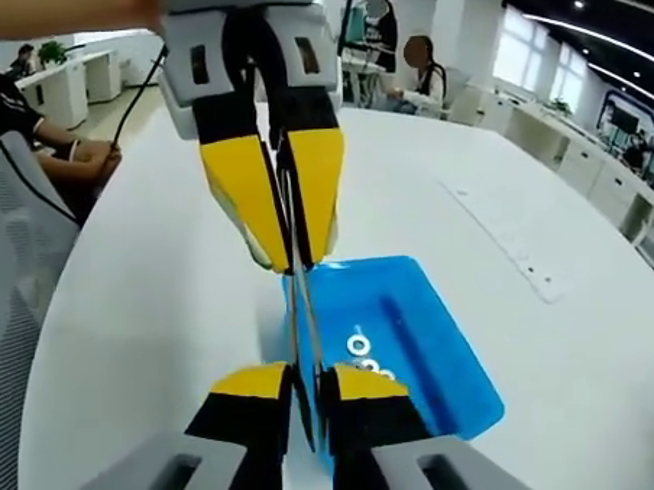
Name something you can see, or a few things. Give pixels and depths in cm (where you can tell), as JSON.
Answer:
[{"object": "container", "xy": [455, 380], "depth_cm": 21.1}, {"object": "tweezers", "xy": [298, 308]}]

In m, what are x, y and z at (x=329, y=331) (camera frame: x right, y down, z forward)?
(0.002, 0.076, 0.259)

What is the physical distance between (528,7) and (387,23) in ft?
13.54

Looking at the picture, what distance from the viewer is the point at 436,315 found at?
0.24 m

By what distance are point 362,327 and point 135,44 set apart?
15.108 ft

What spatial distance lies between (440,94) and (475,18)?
95.51 inches

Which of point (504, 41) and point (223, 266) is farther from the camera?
point (504, 41)

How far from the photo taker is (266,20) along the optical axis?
0.11 metres

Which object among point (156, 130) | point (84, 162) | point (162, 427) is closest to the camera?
point (162, 427)

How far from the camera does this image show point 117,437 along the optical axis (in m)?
0.15

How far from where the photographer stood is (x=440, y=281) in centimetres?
33.5

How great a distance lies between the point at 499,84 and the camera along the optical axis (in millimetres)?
3998

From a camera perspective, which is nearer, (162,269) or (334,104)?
(334,104)

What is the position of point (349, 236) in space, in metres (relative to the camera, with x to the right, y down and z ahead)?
(0.027, -0.010, 0.373)

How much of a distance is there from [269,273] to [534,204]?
1.923 feet

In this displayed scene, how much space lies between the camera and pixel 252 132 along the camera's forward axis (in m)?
0.10

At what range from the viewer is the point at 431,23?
3553mm

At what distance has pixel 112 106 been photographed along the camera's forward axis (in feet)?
9.17
